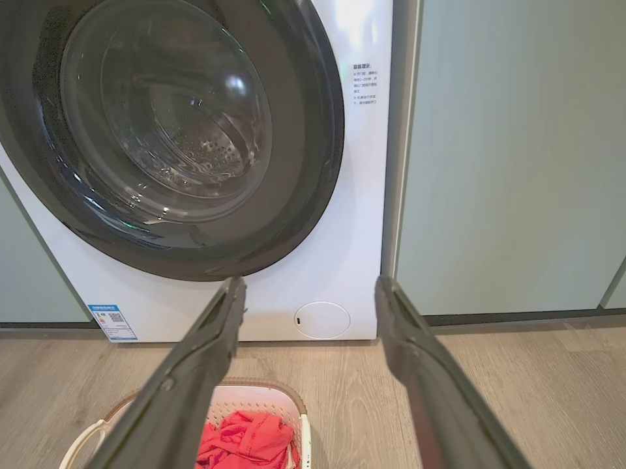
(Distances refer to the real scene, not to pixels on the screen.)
How long would a straight line from pixel [308, 262] to pixel [374, 444] be?
Answer: 32.0 cm
Out of pixel [495, 205] and pixel [208, 82], which one is the farther away?
Answer: pixel [495, 205]
I want to know how far the laundry basket is from the camera.
Answer: 46.6 cm
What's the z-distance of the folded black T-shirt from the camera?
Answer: I can't tell, because I don't see any folded black T-shirt.
